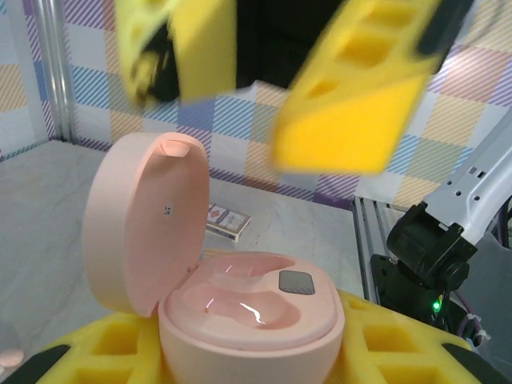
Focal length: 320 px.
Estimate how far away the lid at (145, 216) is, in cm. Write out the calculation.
Physical size ≈ 3.4 cm
Edge pixels: (133, 312), (156, 134)
Size in the image = √((156 − 133)² + (312 − 134)²) = 179 px
Depth = focal length × physical size ÷ size in the image = 320 × 3.4 ÷ 179 = 6.1 cm
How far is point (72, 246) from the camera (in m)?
0.45
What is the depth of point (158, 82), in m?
0.09
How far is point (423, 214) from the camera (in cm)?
37.5
